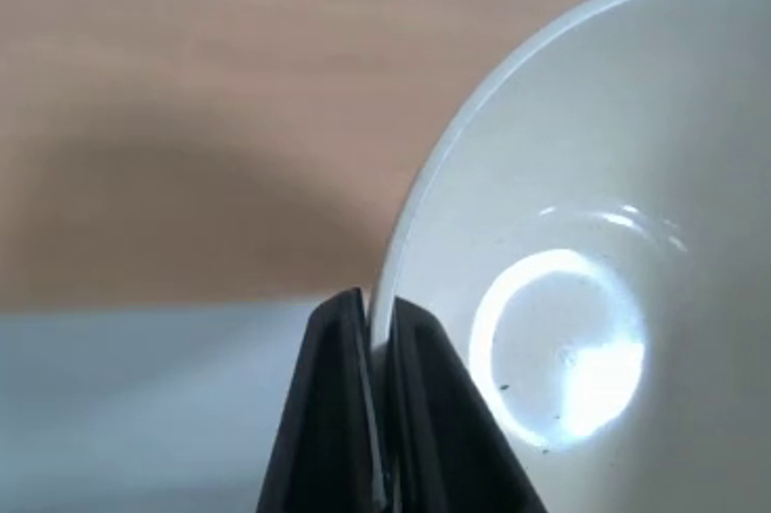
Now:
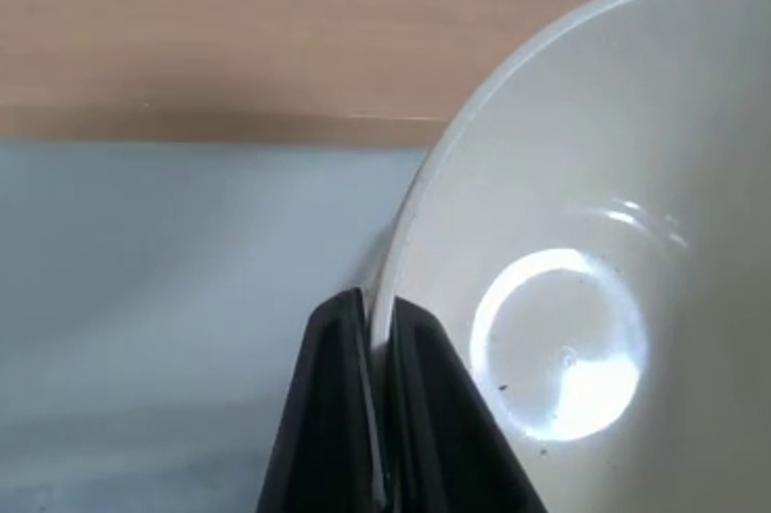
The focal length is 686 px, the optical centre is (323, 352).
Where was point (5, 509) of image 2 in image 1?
out of view
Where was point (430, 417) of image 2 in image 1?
on the gripper
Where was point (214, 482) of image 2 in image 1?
out of view
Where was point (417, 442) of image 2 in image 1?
on the gripper
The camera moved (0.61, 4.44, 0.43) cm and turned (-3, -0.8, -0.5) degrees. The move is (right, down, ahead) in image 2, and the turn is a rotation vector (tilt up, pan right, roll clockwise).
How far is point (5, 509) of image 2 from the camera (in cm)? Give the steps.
Same point in image 1: out of view, so can't triangulate
Depth by eye ≈ 79.1 cm
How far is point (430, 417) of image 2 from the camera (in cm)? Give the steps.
Same point in image 1: it moves with the camera, so can't triangulate
Depth by eye ≈ 9.5 cm
